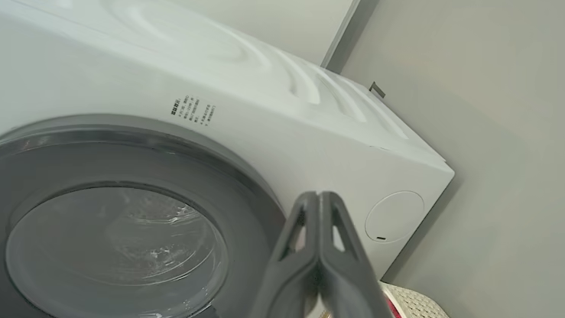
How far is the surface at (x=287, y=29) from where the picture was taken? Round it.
95 cm
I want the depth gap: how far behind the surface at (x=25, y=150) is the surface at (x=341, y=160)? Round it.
13 cm
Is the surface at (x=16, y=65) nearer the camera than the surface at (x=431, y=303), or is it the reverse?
the surface at (x=16, y=65)
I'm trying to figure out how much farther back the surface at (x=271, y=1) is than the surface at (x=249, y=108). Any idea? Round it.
49 cm
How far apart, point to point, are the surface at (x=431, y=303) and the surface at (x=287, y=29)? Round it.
72 cm
